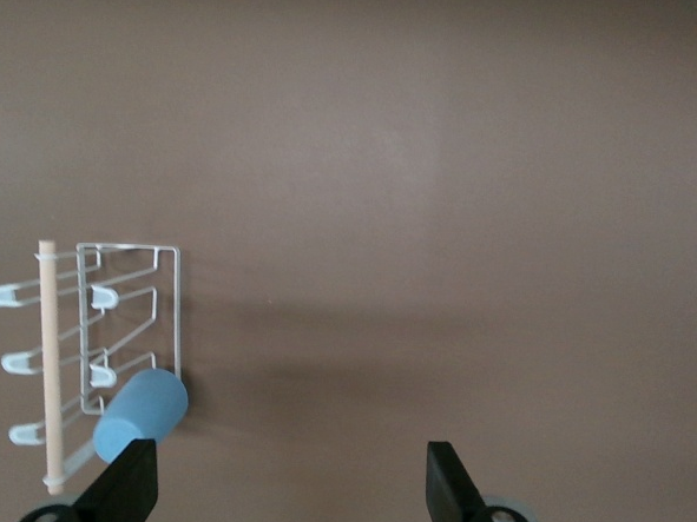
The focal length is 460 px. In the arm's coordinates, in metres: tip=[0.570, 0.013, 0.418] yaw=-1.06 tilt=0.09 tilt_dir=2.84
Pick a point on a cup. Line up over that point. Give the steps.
Cup: at (142, 414)
Going straight down, the gripper lands at: (337, 275)
Gap right in the picture ≈ -0.201 m
Gap up in the picture ≈ -0.126 m
Picture right, in the arm's axes = (cos(yaw), sin(yaw)) = (cos(-1.06), sin(-1.06)) = (0.489, -0.872)
Picture up, in the arm's axes = (-sin(yaw), cos(yaw)) = (0.872, 0.489)
Move = gap right · picture right + gap up · picture up = -0.201 · (0.489, -0.872) + (-0.126) · (0.872, 0.489) = (-0.208, 0.114) m
New position = tip + move = (0.570, 0.013) + (-0.208, 0.114) = (0.362, 0.127) m
Length of the move = √((-0.208)² + 0.114²) = 0.237 m
Lined up before moving (within 0.02 m)? 0.237 ≥ 0.02, so no
